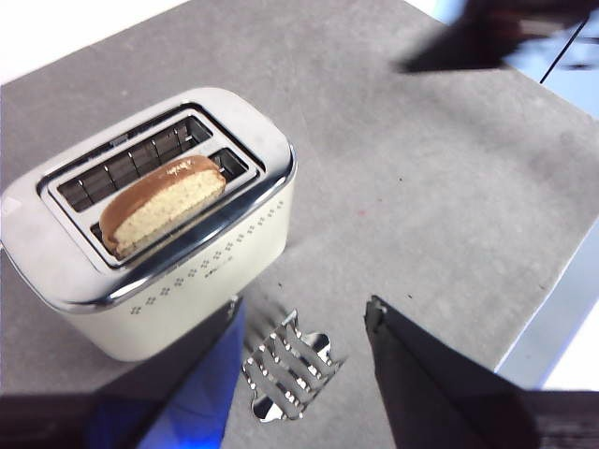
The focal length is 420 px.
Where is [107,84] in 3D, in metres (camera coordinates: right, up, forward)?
(-0.312, 0.220, 0.668)

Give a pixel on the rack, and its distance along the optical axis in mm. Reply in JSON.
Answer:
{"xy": [287, 369], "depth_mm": 481}

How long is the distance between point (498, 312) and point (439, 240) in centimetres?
11.8

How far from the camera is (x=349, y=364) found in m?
0.494

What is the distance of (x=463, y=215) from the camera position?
24.24 inches

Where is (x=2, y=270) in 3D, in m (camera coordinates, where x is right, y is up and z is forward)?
(-0.365, -0.055, 0.511)

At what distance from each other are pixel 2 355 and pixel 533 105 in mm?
862

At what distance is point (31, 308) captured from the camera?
19.35 inches

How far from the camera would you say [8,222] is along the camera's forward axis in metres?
0.347

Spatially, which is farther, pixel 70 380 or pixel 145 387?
pixel 70 380

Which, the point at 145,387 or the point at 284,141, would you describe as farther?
the point at 284,141

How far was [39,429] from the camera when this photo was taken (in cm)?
5.2

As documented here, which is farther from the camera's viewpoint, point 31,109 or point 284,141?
point 31,109

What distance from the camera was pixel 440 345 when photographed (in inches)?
3.87

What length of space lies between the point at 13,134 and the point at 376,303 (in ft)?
2.182

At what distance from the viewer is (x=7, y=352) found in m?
0.466

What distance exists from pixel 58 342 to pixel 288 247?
28.6 centimetres

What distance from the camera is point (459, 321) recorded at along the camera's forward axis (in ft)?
1.748
